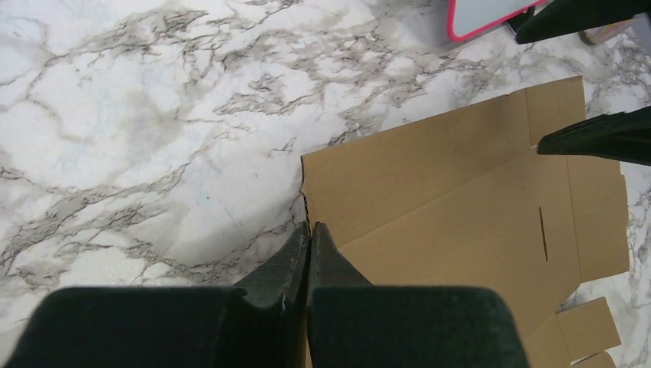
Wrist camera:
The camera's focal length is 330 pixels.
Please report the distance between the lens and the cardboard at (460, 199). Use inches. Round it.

roughly 11 inches

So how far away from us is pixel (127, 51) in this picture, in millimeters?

roughly 275 millimeters

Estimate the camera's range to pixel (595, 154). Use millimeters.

roughly 202 millimeters

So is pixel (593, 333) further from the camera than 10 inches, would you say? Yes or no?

yes

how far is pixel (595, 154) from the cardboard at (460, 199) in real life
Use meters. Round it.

roughly 0.09 meters

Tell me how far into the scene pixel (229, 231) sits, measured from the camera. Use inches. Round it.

roughly 11 inches

